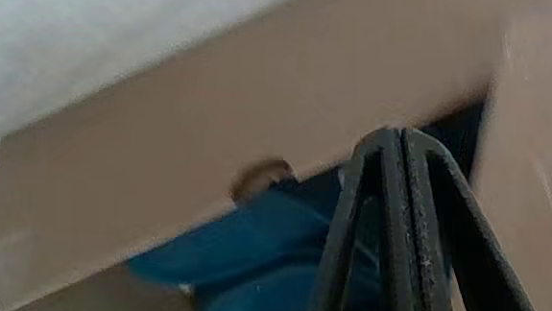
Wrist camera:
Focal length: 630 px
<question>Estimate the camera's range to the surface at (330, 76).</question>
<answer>11 in</answer>
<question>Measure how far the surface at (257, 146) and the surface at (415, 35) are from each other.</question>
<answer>3 in</answer>
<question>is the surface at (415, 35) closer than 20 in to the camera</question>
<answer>yes</answer>
